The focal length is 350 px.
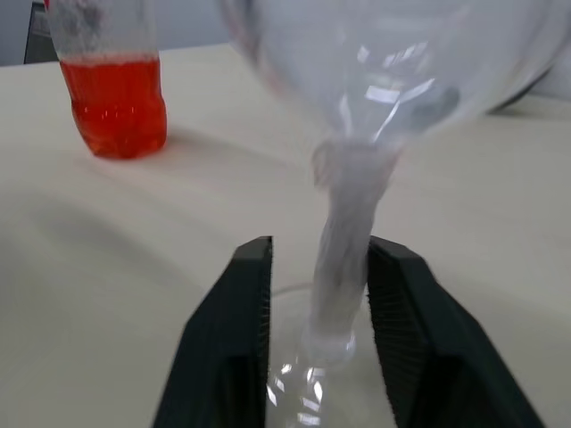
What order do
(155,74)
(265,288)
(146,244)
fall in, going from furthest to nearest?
1. (155,74)
2. (146,244)
3. (265,288)

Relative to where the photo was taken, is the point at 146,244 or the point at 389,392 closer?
the point at 389,392

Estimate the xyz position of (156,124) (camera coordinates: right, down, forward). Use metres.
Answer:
(-0.099, -0.070, 0.276)

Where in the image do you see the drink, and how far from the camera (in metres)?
(116,102), 0.249 metres

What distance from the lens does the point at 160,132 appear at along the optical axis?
28.2 centimetres

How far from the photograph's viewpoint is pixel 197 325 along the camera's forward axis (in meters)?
0.064

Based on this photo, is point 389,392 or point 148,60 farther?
point 148,60

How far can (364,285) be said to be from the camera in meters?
0.091

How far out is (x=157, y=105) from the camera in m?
0.273

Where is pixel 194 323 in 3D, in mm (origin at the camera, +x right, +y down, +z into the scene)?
(-16, 20, 65)

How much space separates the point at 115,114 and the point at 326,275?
0.746 ft

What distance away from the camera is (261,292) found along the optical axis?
0.069 m

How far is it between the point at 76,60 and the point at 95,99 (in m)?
0.026

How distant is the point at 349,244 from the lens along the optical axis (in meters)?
0.084

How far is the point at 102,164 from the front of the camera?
0.273 m

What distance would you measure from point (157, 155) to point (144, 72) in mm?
66

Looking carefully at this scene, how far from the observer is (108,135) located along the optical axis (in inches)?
10.14

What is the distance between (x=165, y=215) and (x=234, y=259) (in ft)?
0.493
